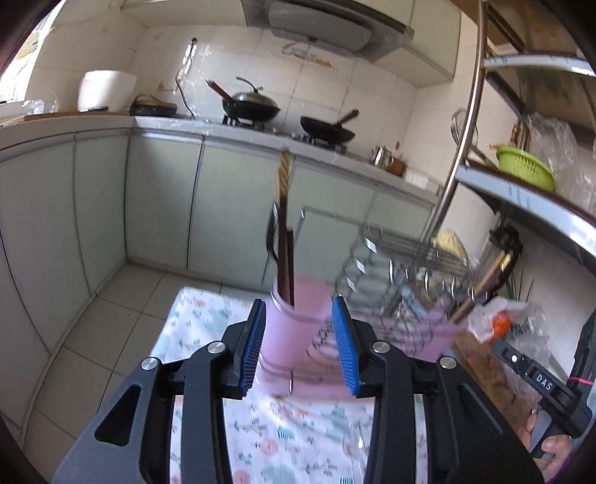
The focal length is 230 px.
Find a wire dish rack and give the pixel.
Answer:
[402,268]

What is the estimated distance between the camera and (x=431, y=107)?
44.29 inches

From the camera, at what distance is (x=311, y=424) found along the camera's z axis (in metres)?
0.23

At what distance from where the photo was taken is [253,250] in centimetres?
107.2

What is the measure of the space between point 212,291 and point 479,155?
4.125 ft

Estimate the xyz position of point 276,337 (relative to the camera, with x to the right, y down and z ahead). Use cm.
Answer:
(-2.4, 9.6, 22.7)

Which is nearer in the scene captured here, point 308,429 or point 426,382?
point 426,382

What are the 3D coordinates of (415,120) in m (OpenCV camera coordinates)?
(0.825, -0.879, 1.295)

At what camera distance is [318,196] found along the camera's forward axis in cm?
99.5

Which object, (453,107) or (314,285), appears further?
(453,107)

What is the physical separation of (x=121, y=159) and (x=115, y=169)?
0.06 meters

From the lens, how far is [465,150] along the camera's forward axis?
19.15 inches

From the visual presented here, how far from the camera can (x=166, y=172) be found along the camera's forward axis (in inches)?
33.60

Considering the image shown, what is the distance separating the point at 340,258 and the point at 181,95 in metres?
1.44

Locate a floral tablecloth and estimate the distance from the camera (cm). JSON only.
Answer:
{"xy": [298, 439], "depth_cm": 20.9}

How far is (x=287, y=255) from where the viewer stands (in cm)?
22.0

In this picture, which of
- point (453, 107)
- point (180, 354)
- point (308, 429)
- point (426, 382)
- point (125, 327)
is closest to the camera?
point (426, 382)

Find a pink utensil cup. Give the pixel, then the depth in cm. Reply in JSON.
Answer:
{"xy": [298, 317], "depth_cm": 20.3}

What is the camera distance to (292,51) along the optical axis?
110.0 cm

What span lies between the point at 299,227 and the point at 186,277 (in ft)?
2.16
